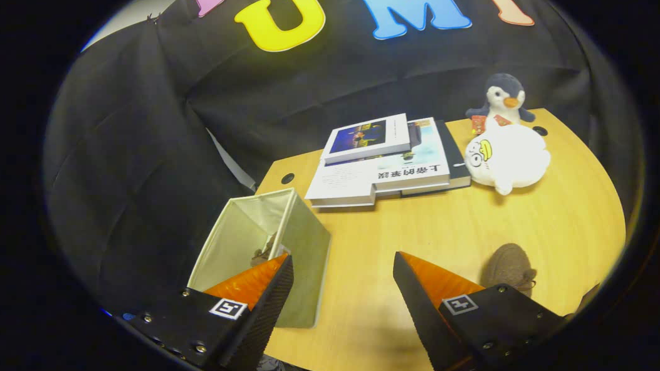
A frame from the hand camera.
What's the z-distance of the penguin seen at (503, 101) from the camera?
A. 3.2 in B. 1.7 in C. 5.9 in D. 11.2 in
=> D
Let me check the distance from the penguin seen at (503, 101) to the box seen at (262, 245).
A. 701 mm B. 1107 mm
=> A
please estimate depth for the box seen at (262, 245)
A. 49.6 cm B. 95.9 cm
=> A
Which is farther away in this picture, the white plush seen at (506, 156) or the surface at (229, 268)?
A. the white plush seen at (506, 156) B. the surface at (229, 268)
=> B
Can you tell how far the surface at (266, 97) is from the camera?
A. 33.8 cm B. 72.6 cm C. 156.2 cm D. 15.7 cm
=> B
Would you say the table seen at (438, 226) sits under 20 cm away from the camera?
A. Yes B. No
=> B
